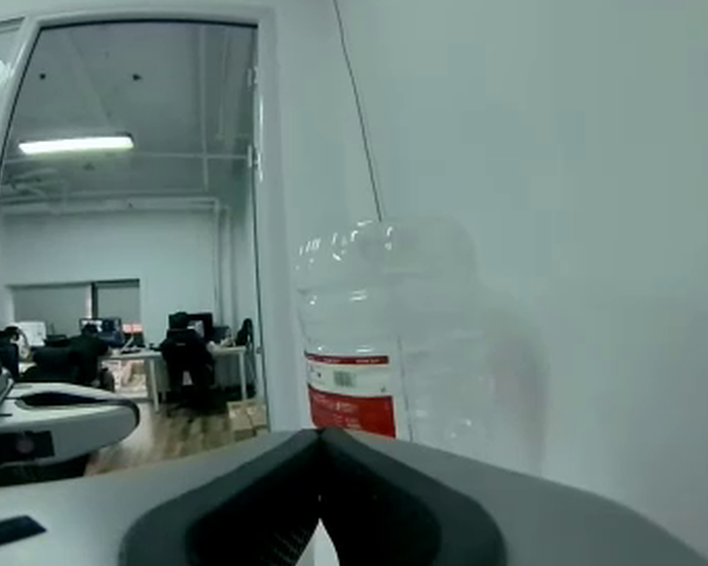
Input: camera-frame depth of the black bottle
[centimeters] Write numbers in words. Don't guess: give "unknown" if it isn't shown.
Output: unknown
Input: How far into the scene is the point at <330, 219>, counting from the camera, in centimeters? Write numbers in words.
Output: Ninety-six centimetres
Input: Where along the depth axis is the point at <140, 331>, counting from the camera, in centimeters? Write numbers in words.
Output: Three hundred seventy-two centimetres
